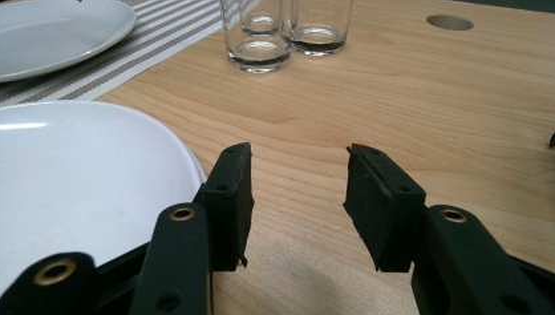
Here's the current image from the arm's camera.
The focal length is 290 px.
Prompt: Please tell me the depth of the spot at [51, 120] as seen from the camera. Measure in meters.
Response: 0.175

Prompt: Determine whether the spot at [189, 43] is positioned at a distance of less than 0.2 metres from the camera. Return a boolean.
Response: False

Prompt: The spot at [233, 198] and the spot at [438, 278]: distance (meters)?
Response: 0.049

